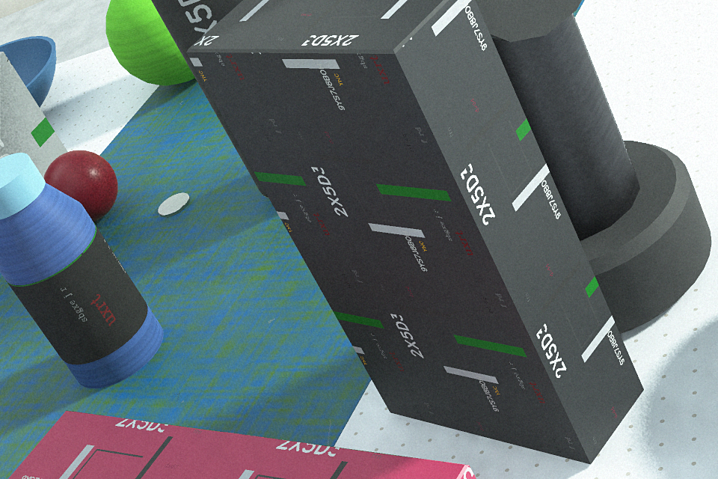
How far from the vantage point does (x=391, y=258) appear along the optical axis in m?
0.461

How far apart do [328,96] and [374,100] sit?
0.061ft

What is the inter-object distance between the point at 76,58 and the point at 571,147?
0.578 metres

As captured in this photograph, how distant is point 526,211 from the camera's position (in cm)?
43.4

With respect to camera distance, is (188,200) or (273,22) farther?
(188,200)

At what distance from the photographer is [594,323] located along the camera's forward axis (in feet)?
1.521

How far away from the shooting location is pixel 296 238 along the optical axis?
0.490 metres

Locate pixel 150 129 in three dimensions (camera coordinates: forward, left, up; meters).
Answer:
(0.842, 0.123, 0.065)

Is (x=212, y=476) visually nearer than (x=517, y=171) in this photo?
No

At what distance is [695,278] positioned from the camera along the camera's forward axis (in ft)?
1.693

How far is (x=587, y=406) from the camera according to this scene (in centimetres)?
46.5

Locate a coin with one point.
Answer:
[173, 205]

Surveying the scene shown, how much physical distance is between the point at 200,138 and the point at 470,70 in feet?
1.346

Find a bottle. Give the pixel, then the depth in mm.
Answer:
(71, 279), 607 mm

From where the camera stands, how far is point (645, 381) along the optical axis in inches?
19.36

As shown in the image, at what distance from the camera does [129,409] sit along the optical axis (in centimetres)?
61.5

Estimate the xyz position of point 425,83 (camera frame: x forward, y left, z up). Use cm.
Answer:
(39.7, -1.9, 4.3)

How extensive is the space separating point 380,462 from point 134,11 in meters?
0.448

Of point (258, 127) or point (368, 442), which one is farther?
point (368, 442)
